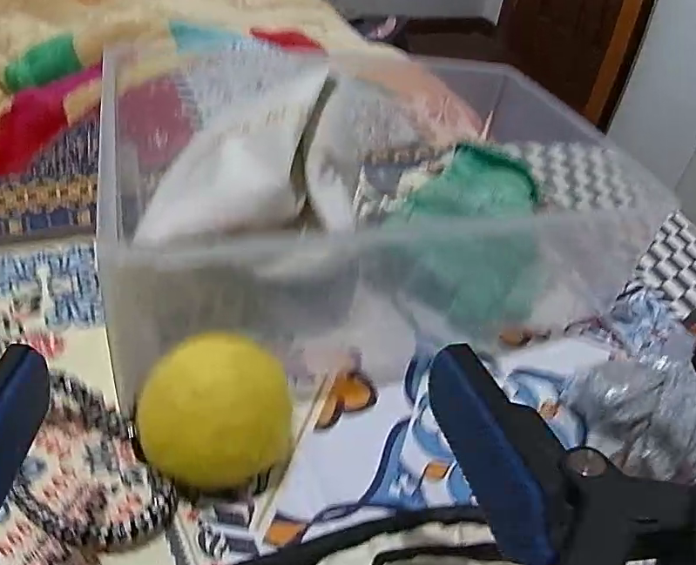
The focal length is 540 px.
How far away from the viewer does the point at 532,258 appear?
201 millimetres

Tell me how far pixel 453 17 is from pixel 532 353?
2320 millimetres

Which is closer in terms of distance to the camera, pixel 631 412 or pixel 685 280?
pixel 631 412

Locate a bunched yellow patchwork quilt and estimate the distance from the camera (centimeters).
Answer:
(84,11), 55.0 centimeters

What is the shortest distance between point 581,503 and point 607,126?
1526 mm

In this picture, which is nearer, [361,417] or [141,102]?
[361,417]

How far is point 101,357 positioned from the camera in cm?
19.0

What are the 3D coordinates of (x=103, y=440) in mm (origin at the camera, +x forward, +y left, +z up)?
(165, 81, -57)

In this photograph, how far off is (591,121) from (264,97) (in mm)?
1391

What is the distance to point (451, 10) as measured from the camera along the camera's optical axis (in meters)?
2.146

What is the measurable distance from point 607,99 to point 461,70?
47.13 inches

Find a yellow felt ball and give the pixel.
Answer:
(215, 412)

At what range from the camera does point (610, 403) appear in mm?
206

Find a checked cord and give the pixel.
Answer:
(100, 480)

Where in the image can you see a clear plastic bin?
(152, 159)

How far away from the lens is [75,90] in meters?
0.392

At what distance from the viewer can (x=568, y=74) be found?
6.561 ft

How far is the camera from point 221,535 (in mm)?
153

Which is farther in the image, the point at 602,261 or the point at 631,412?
the point at 602,261

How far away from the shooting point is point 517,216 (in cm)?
18.4

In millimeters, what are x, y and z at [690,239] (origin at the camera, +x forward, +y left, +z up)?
(369, -281, 22)
